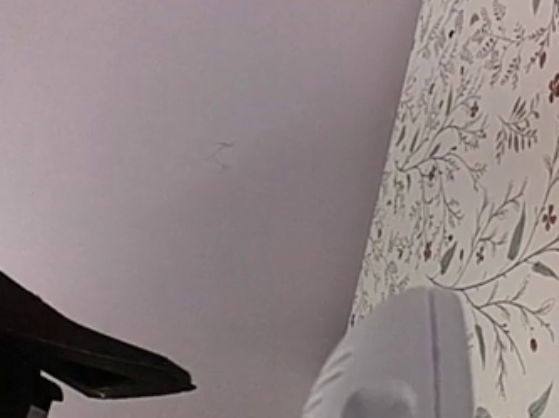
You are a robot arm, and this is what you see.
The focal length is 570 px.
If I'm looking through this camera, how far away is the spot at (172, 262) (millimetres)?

762 millimetres

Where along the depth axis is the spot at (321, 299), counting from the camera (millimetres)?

772 millimetres

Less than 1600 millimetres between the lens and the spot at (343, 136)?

yep

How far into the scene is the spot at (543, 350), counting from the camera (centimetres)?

26.3 centimetres

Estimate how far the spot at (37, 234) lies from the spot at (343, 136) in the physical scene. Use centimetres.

43.9 centimetres

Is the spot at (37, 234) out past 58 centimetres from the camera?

yep

